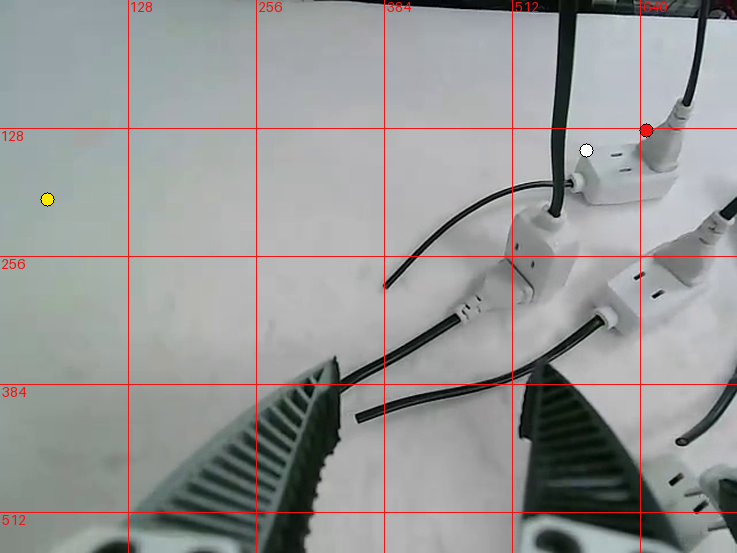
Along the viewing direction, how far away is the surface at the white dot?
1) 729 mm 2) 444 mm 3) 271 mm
3
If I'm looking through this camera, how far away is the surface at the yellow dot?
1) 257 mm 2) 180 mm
1
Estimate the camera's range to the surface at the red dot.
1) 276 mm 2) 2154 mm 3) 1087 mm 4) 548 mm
1
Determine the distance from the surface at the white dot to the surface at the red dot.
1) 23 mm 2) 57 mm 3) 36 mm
3
